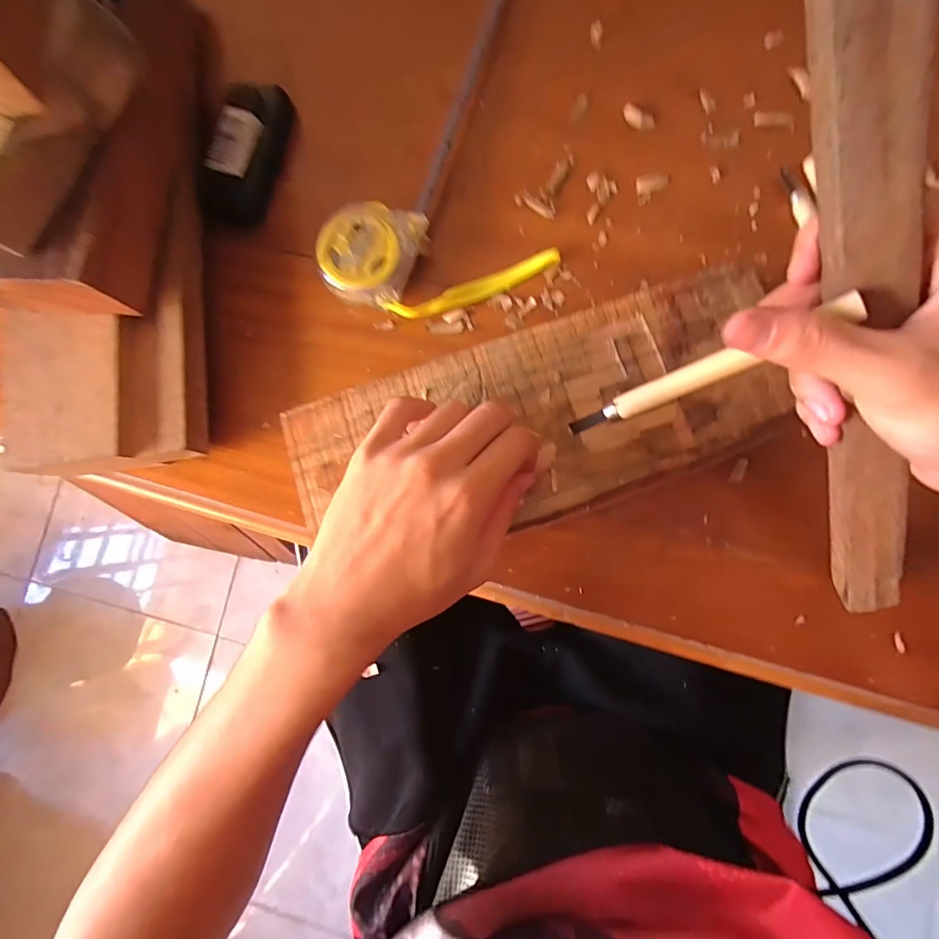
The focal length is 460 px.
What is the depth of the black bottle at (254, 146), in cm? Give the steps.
Edge pixels: (270, 85), (223, 225)
True span ≈ 11.3 cm
Apparent span = √((270 − 223)² + (225 − 85)²) = 148 px
Distance from the camera = focal length × true span / apparent span = 460 × 11.3 / 148 = 35.1 cm
